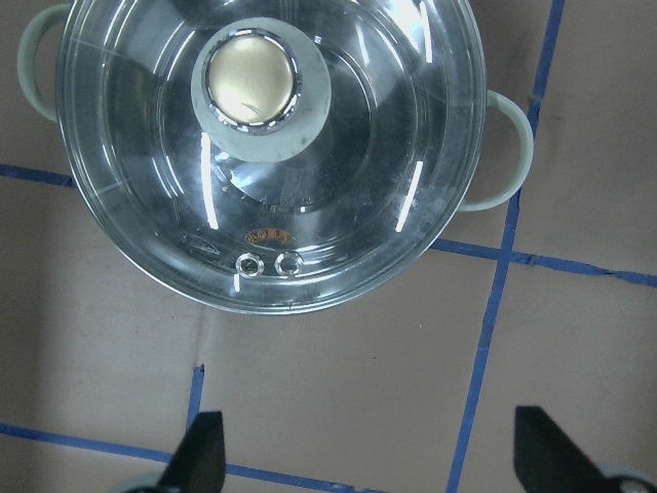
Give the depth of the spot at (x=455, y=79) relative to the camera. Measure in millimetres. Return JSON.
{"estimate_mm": 270}
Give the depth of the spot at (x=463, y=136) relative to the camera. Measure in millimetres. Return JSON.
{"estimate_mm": 272}
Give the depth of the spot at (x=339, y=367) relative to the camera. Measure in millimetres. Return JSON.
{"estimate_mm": 422}
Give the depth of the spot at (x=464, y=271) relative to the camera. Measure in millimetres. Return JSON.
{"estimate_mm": 409}
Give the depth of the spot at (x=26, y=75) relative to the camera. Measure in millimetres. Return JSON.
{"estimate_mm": 279}
